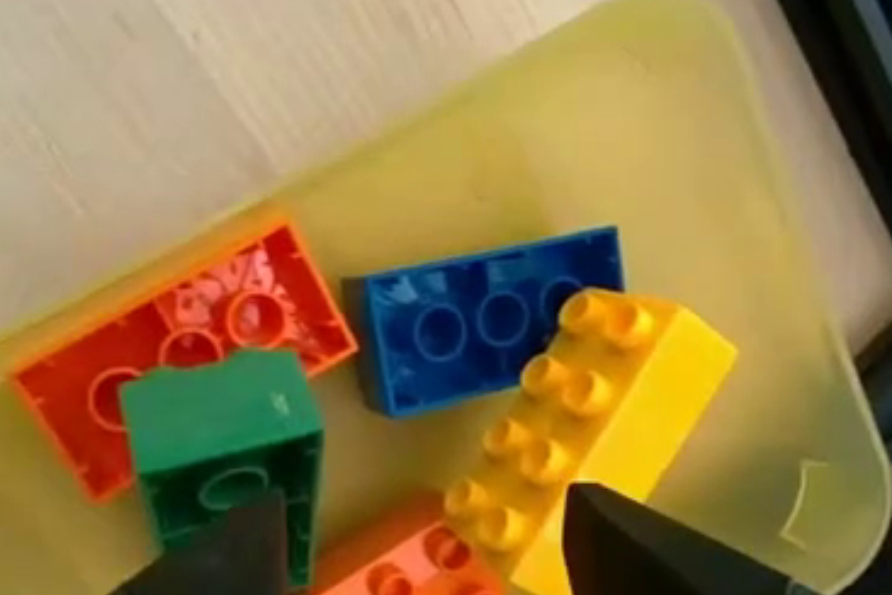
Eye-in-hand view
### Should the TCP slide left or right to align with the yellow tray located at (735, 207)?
Right.

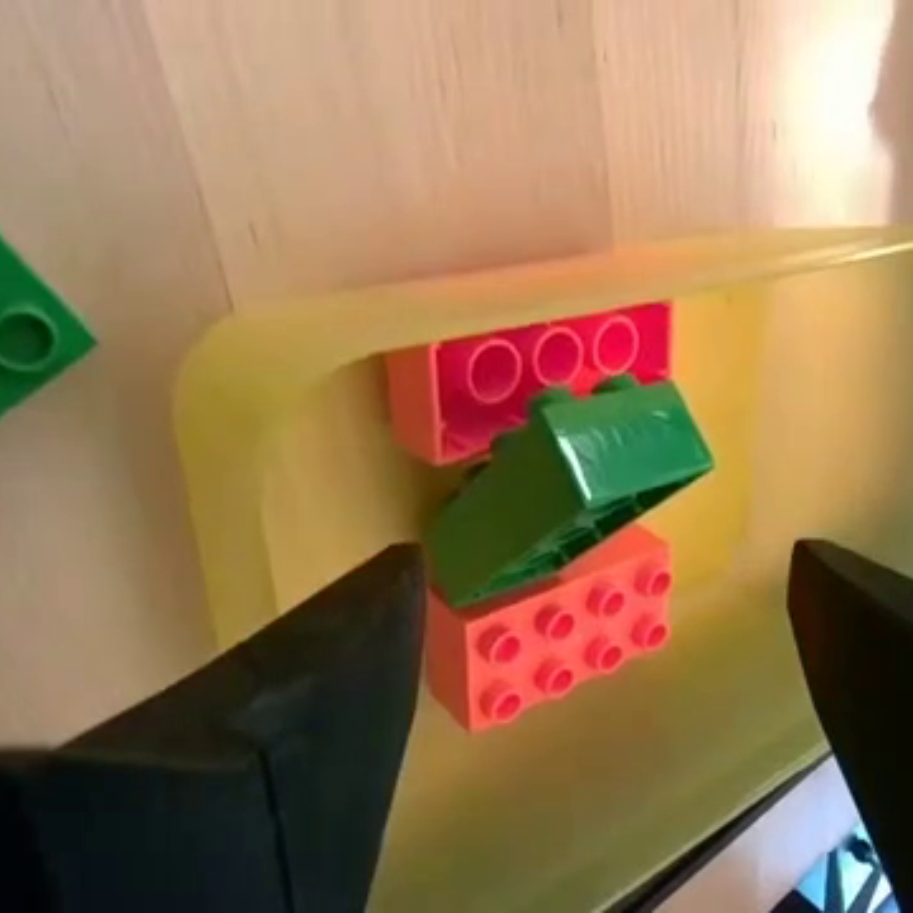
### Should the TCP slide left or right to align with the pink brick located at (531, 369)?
Left.

